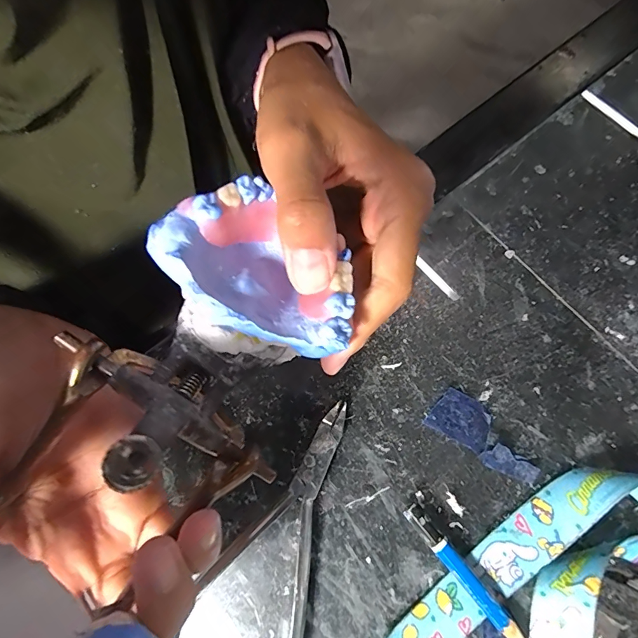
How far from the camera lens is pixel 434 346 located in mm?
202

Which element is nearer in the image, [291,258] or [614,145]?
[291,258]

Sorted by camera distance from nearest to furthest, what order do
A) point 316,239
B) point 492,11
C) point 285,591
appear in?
point 316,239 < point 285,591 < point 492,11

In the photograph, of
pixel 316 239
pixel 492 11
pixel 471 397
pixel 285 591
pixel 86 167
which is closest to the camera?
pixel 316 239

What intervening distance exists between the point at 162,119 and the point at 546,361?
0.24 m

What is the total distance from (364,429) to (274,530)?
0.06 meters

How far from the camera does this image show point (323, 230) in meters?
0.13

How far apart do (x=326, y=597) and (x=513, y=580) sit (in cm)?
7.7

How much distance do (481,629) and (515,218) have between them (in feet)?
0.63

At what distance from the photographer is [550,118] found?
243 mm

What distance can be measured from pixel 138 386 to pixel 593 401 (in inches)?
7.75

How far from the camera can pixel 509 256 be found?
0.21 m

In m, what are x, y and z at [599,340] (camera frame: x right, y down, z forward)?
(0.138, 0.011, 0.200)

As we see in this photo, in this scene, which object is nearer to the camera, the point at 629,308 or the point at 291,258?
the point at 291,258

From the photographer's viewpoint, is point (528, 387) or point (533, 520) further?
point (528, 387)

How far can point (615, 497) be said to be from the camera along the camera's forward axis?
16.4 cm

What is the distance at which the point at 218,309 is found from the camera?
126 mm

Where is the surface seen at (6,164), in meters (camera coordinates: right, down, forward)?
(-0.148, -0.073, 0.193)

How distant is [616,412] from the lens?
0.623ft

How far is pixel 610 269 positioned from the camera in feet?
0.69

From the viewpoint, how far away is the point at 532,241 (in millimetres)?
216

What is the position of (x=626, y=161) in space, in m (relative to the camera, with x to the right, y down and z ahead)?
(0.173, -0.089, 0.230)

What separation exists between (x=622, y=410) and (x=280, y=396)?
16.0 cm
